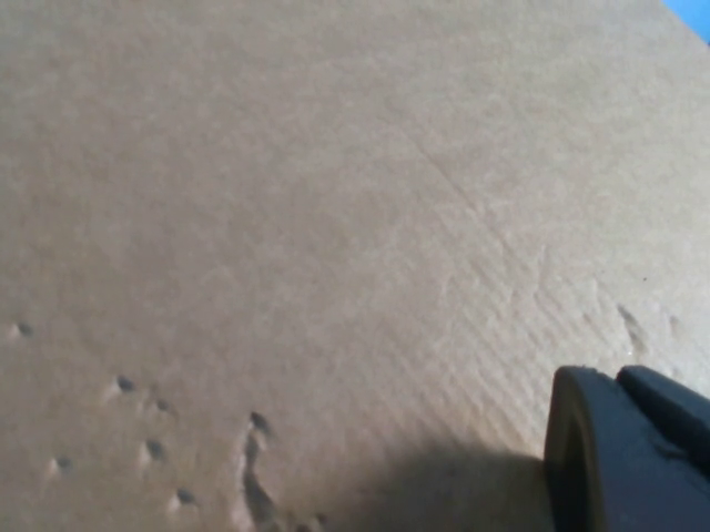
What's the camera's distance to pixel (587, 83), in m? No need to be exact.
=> approx. 0.19 meters
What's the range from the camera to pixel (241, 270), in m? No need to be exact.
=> approx. 0.11 meters
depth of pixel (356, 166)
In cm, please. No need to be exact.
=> approx. 14 centimeters
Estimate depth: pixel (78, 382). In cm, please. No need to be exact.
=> approx. 9 centimeters
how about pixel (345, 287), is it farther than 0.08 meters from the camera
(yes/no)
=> yes
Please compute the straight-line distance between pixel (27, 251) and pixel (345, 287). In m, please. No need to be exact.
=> approx. 0.05 meters
